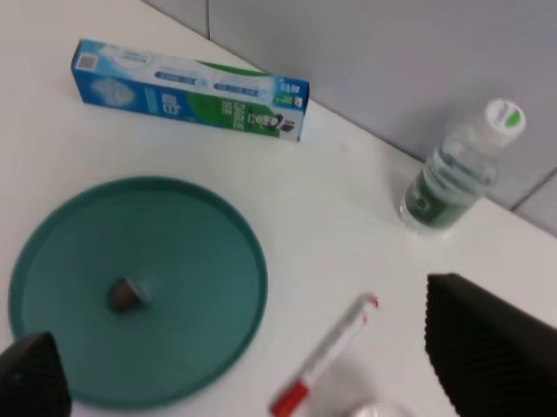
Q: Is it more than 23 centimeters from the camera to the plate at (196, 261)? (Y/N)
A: Y.
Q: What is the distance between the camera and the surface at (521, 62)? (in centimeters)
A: 41.1 centimeters.
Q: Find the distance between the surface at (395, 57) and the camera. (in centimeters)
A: 48.3 centimeters.
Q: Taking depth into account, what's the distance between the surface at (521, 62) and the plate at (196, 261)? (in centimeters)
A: 31.6 centimeters.
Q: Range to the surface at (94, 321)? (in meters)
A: 0.439 meters.
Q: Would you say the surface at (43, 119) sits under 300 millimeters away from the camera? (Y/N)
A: N.
